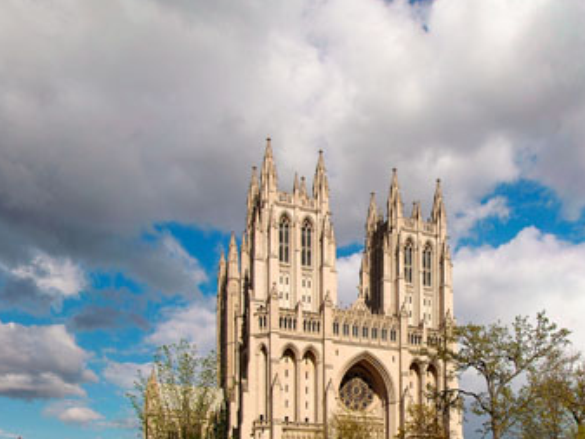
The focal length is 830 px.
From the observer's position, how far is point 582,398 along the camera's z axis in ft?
171

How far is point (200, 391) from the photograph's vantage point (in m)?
49.9

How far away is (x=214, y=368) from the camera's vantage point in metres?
49.9

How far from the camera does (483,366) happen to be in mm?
38448

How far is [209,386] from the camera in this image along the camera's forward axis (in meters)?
48.5

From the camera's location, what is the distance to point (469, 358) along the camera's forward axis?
38.5 metres

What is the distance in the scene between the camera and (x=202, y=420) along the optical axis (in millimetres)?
48626

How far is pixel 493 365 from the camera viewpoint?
38278mm
